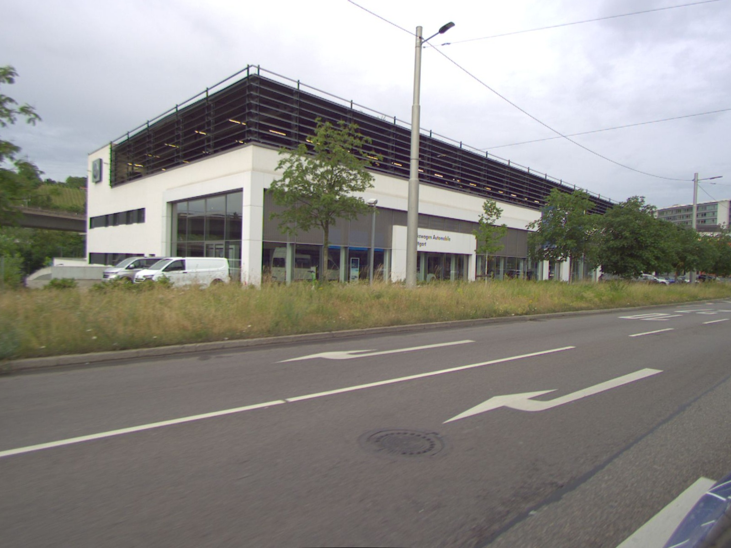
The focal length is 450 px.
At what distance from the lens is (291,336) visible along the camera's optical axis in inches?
374

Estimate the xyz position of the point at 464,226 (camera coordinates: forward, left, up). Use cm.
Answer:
(4257, -928, 427)

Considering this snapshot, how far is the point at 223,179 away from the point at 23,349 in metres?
22.4

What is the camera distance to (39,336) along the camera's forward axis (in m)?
7.50

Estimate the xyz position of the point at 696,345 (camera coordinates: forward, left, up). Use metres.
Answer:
(9.91, -7.11, -1.48)

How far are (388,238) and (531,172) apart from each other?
25.9 metres

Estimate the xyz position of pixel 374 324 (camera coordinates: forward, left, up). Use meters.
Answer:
(11.25, -0.22, -1.21)

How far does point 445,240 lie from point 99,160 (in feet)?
121

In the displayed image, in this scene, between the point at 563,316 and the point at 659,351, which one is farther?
the point at 563,316

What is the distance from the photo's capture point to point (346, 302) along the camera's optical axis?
546 inches

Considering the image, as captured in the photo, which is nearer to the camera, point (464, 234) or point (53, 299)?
point (53, 299)

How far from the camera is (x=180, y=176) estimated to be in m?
33.4

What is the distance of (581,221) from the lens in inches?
1135

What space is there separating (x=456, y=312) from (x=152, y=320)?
8.44m

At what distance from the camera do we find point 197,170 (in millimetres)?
31441

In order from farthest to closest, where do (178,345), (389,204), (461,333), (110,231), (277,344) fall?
(110,231), (389,204), (461,333), (277,344), (178,345)

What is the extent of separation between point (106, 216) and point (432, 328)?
45.7m

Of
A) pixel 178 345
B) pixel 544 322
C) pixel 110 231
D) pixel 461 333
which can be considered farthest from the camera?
pixel 110 231

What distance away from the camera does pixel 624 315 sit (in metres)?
16.9

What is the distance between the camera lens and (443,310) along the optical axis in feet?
43.9

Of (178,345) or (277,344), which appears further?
(277,344)

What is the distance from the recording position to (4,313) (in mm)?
7611

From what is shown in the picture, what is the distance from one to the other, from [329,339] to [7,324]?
572 cm
